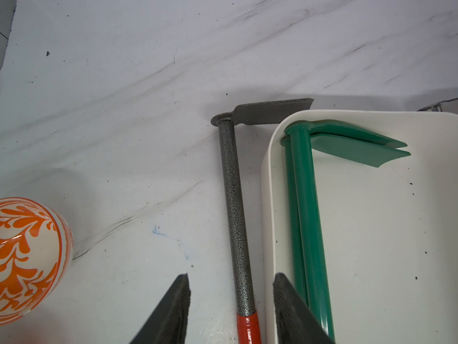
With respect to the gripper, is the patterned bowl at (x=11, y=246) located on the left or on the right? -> left
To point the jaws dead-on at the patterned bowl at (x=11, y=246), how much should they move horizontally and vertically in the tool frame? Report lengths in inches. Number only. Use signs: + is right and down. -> [-9.7, 3.4]
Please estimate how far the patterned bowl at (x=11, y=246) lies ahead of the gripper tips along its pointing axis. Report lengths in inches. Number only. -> 4.0
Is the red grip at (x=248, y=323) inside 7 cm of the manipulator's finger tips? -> No
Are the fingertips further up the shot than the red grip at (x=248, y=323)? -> Yes
